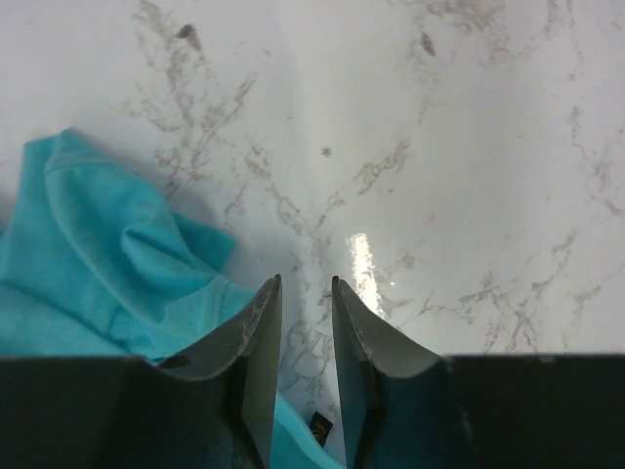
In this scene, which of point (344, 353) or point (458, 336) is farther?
point (458, 336)

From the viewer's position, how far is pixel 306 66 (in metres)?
0.208

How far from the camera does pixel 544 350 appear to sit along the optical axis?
0.223m

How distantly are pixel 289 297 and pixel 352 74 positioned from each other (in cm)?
12.9

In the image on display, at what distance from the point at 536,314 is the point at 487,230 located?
58mm

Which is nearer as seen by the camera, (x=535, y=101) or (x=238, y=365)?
(x=238, y=365)

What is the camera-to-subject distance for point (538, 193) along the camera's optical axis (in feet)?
0.705

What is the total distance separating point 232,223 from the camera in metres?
0.215

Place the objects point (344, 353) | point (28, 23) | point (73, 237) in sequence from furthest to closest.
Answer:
point (28, 23) > point (73, 237) > point (344, 353)

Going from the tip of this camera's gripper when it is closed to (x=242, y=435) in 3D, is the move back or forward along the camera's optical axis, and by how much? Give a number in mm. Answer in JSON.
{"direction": "back", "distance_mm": 81}

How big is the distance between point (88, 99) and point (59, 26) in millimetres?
41

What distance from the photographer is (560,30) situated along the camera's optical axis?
207 millimetres

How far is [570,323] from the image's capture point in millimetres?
222

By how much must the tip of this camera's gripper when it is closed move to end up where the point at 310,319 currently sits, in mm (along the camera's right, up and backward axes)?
(2, -27, -71)

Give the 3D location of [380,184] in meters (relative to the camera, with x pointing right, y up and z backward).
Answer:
(0.039, 0.029, -0.214)

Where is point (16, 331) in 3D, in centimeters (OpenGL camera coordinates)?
(-13.9, -4.6, -17.9)

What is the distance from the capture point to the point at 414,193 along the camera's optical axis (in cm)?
21.4

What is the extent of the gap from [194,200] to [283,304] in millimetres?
77

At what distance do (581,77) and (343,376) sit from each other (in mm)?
216

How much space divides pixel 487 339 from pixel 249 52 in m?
0.212

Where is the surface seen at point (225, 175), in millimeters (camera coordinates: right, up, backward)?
(-48, 33, -213)

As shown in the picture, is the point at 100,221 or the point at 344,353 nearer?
the point at 344,353

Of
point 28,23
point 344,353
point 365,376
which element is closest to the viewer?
point 365,376

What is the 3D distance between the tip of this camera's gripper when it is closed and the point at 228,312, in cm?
4.8

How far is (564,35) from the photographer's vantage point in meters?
0.208

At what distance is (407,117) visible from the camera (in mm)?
211

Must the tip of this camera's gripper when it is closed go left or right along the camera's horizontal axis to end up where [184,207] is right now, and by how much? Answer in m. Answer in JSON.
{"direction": "left", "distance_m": 0.069}
